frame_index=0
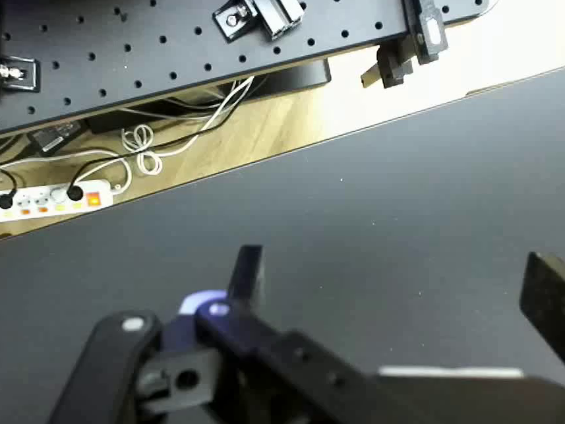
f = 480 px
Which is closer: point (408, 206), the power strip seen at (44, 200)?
point (408, 206)
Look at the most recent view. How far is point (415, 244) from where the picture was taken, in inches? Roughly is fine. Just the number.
20
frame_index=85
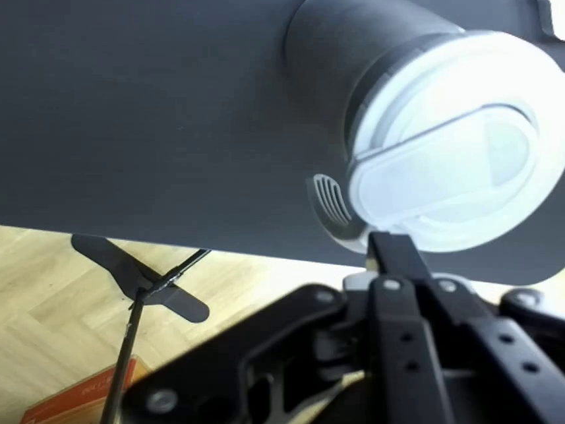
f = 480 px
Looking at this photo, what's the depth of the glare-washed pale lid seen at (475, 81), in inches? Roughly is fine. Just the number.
6
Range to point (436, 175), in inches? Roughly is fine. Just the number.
7
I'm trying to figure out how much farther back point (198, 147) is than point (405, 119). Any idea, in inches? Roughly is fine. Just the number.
10
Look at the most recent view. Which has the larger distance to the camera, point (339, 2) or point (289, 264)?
point (289, 264)
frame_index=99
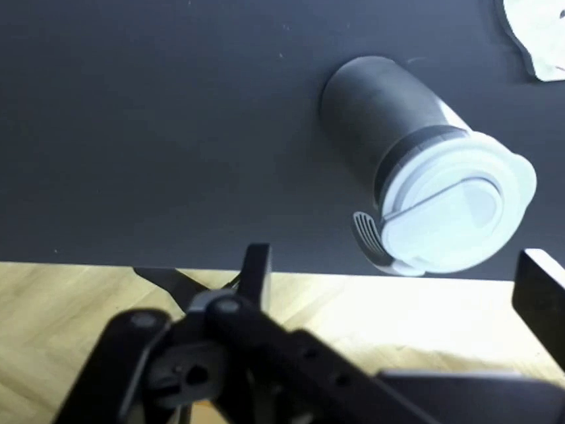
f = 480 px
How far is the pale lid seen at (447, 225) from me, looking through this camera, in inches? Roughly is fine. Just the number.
11
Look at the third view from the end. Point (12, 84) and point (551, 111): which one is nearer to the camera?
point (12, 84)
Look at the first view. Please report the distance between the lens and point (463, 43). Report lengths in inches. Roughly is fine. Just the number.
52
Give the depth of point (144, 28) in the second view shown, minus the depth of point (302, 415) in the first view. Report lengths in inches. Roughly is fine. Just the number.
11
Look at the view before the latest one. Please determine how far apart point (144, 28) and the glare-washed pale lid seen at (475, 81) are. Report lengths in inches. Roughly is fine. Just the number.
11
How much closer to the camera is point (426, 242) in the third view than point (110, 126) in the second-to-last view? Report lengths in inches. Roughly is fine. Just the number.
5
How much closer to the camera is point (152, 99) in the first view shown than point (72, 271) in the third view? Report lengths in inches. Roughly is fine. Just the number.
38
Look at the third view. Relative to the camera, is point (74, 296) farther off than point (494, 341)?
no
